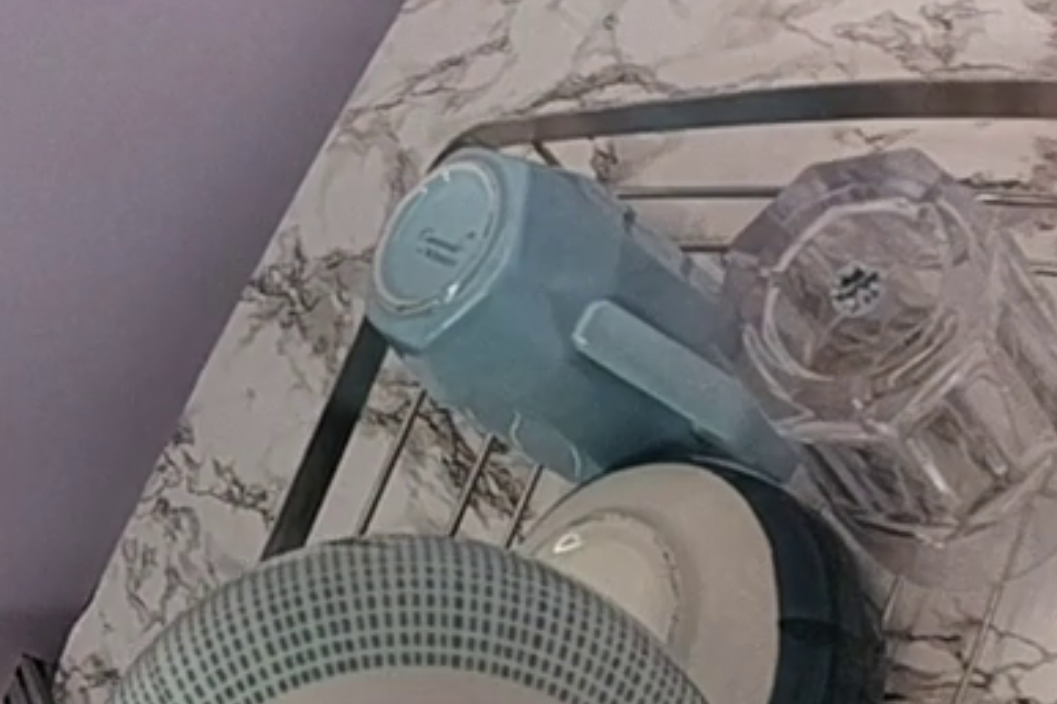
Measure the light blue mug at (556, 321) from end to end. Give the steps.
Real span ≈ 11.9 cm
Edges: (403, 204), (746, 468)
Apparent span = sqrt((746 - 403)^2 + (468 - 204)^2) = 433 px
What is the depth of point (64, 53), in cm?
62.8
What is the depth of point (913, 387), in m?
0.16
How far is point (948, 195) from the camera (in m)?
0.16
